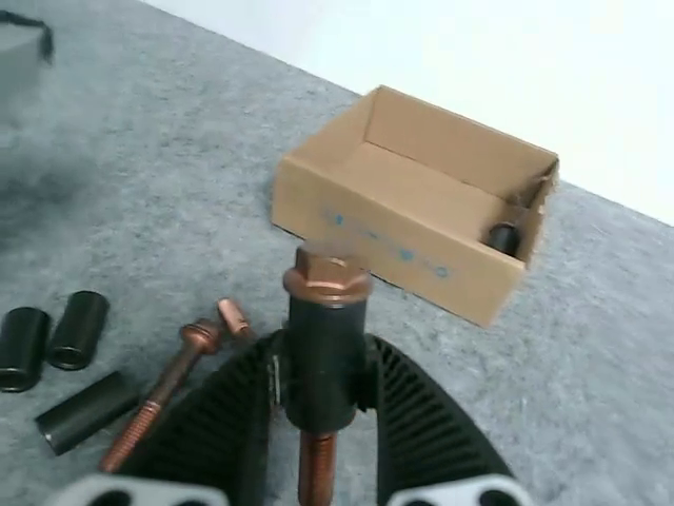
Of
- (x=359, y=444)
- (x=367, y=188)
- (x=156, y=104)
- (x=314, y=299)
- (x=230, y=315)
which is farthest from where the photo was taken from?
(x=156, y=104)

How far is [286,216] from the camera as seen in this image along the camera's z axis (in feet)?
0.986

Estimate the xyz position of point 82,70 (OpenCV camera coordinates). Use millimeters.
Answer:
(-236, -162, 422)

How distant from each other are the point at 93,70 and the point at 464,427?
462mm

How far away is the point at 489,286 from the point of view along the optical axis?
261 millimetres

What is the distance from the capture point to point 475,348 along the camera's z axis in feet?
0.875

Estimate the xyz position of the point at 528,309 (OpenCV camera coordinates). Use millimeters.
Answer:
(112, 35, 300)

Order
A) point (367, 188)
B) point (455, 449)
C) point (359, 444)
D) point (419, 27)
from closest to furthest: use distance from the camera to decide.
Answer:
point (455, 449) < point (359, 444) < point (367, 188) < point (419, 27)

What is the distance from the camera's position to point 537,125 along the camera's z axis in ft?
1.421

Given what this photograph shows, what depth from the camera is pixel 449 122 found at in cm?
38.2

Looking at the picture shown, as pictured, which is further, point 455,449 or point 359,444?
point 359,444

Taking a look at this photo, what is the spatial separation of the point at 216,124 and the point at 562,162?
1.021ft

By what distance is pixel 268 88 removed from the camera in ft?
1.533

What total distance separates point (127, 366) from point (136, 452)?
0.503 ft

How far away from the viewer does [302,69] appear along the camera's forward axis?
1.687ft

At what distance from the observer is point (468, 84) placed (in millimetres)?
443

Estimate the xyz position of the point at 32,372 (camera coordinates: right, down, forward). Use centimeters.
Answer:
(-13.2, 5.0, 19.8)

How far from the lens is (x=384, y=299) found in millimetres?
282

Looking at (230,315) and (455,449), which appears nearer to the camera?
(455,449)

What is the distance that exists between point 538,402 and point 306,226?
0.164m

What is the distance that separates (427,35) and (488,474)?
0.432 meters

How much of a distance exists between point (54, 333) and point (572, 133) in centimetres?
41.5

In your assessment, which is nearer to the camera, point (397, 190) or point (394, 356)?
point (394, 356)
